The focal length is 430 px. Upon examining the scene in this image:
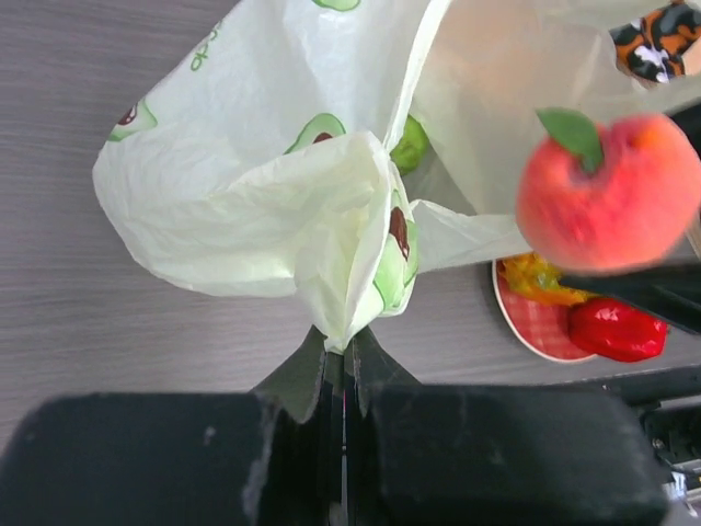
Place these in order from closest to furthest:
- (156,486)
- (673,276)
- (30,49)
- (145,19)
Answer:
(156,486) < (673,276) < (30,49) < (145,19)

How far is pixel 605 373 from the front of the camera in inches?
21.62

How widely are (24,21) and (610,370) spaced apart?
2.412ft

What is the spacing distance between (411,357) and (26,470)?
1.481ft

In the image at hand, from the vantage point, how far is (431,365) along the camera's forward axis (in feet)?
1.55

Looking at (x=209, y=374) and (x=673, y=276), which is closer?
(x=673, y=276)

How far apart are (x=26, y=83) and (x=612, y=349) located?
626mm

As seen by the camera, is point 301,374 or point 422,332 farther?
point 422,332

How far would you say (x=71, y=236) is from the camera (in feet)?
1.22

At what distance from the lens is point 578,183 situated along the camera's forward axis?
0.585ft

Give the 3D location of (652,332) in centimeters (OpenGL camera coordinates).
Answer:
(32.1, -7.2, -45.4)

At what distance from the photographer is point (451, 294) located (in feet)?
1.59

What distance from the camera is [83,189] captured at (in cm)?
37.7

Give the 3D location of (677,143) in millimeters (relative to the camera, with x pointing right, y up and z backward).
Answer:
(127, 48, -166)

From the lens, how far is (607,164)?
17.4 centimetres

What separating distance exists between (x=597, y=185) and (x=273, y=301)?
1.022ft

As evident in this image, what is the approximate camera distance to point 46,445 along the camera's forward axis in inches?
1.24
